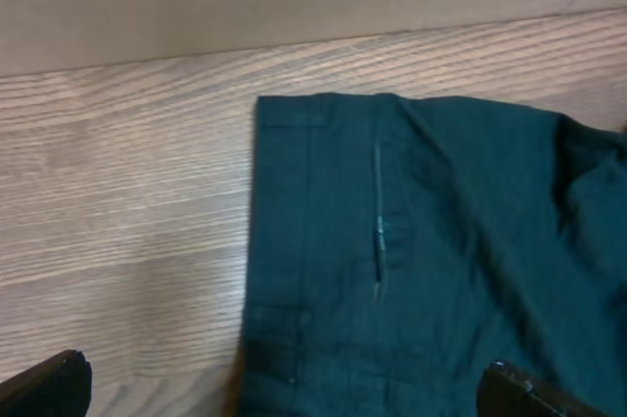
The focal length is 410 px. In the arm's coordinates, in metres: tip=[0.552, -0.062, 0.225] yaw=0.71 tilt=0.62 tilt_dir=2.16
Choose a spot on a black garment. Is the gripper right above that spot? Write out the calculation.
Black garment: at (472, 223)
Going straight down, the gripper lands at: (260, 318)
Gap right in the picture ~ 0.173 m
Gap up in the picture ~ 0.077 m
Picture right, in the arm's axes = (cos(yaw), sin(yaw)) = (cos(0.71), sin(0.71)) = (0.758, 0.652)
Picture up, in the arm's axes = (-sin(yaw), cos(yaw)) = (-0.652, 0.758)
Move = gap right * picture right + gap up * picture up = 0.173 * (0.758, 0.652) + 0.077 * (-0.652, 0.758) = (0.081, 0.171) m
Goal = tip + move = (0.552, -0.062) + (0.081, 0.171) = (0.633, 0.109) m
Distance to move = sqrt(0.081**2 + 0.171**2) = 0.189 m
Lined up (within 0.02 m)? 0.189 >= 0.02, so no
